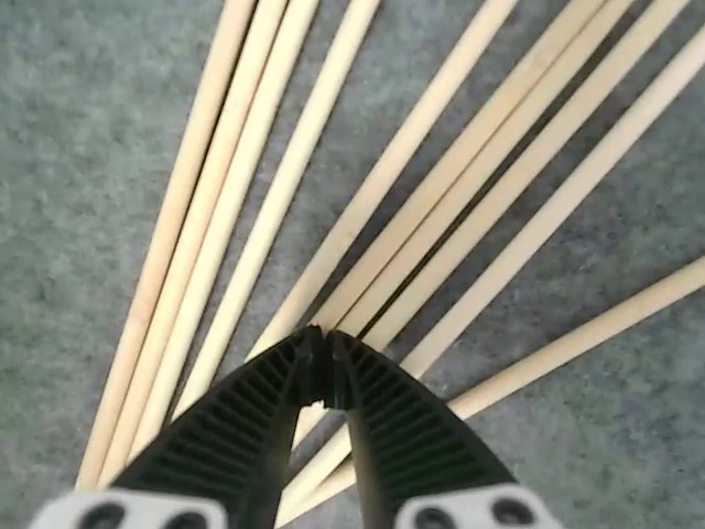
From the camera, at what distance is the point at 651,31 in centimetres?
11.0

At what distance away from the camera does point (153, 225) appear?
0.135 metres

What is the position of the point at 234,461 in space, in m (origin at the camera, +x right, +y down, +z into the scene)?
(-0.019, 0.034, 0.086)

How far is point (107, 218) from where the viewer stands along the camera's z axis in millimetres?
136

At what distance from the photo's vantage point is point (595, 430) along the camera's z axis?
12.8 cm

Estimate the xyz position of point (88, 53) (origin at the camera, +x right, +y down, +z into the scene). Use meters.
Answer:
(-0.065, -0.053, 0.127)

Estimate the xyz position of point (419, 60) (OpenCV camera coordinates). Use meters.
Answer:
(0.017, -0.048, 0.118)

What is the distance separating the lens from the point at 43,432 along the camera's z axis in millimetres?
154

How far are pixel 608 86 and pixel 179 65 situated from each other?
10.3cm

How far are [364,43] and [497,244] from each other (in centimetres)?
5.9

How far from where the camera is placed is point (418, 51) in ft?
0.385

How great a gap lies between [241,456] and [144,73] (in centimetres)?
9.7

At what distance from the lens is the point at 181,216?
0.131m

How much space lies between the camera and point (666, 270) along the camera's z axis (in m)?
0.119

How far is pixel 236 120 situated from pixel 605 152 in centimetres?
8.8

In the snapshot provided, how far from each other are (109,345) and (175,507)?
0.085 metres

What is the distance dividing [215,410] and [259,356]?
0.019 metres

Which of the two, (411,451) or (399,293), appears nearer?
(411,451)

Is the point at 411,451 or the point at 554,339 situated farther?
the point at 554,339

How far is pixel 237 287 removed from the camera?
0.429 ft
